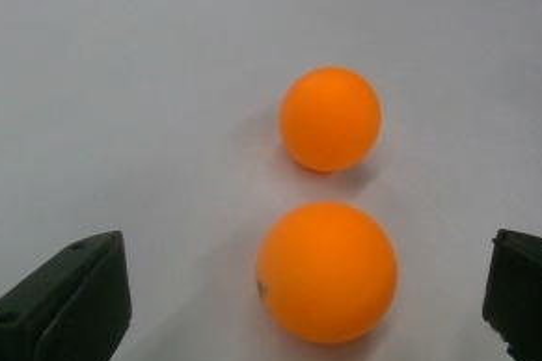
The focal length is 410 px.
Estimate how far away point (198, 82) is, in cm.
19.8
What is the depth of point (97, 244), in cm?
7.9
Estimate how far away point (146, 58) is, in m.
0.204
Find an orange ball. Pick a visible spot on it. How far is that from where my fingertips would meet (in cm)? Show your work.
Where the fingertips would meet: at (299, 250), depth: about 11.4 cm
Orange ball: at (326, 263), depth: about 10.0 cm
Ahead = object depth - fingertip depth = 10.0 - 11.4 = -1.4 cm
Right of the fingertips: about 0.6 cm
Down from the fingertips: about 0.2 cm
Straight-line distance = sqrt(ahead^2 + right^2 + down^2) = sqrt((-1.4)^2 + 0.6^2 + 0.2^2) = 1.5 cm
